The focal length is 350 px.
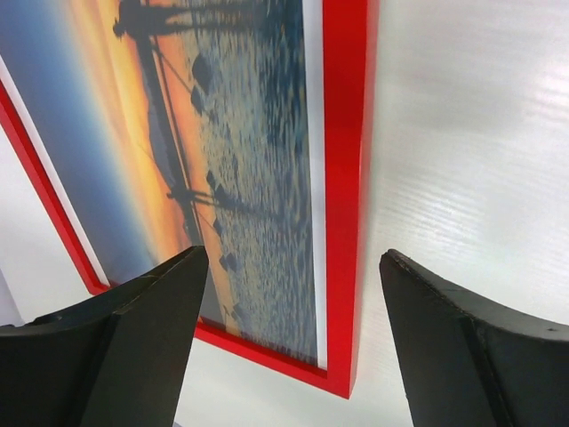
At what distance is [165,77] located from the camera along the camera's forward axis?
0.790ft

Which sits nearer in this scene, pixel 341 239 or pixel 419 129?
pixel 419 129

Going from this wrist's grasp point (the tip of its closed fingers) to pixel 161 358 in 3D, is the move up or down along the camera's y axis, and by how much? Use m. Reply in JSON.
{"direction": "down", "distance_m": 0.023}

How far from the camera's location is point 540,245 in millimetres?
188

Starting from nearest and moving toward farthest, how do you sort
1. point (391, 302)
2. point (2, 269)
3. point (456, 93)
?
point (391, 302) < point (456, 93) < point (2, 269)

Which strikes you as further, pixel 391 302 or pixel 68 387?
pixel 391 302

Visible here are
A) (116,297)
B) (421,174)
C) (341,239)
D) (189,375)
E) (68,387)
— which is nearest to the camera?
(68,387)

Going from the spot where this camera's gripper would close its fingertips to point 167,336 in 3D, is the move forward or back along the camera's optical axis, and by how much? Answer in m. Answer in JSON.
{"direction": "back", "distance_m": 0.044}

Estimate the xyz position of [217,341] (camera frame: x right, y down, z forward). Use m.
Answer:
(-0.075, 0.133, 0.363)

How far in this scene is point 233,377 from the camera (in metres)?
0.397

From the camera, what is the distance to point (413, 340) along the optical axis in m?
0.107

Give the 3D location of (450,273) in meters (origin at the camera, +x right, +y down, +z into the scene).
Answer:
(0.103, 0.038, 0.220)

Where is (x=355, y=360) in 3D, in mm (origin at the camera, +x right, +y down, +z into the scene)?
(55, 122, 288)

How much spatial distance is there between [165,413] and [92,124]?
27.1 centimetres

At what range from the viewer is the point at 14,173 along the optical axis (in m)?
0.408

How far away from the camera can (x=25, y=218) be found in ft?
1.475

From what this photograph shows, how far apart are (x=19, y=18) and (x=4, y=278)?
0.507 metres

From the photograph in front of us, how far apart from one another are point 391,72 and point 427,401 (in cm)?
15.3

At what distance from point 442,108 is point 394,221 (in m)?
0.073

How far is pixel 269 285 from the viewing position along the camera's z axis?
29.2 centimetres

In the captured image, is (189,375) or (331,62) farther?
(189,375)

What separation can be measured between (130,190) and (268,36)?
0.197 meters

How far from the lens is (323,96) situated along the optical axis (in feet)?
0.649

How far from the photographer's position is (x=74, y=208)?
14.80 inches

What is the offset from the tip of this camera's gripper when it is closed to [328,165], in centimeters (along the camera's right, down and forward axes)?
(2.3, -4.9, 6.4)

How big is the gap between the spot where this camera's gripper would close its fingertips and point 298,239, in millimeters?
106

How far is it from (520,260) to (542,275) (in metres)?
0.015
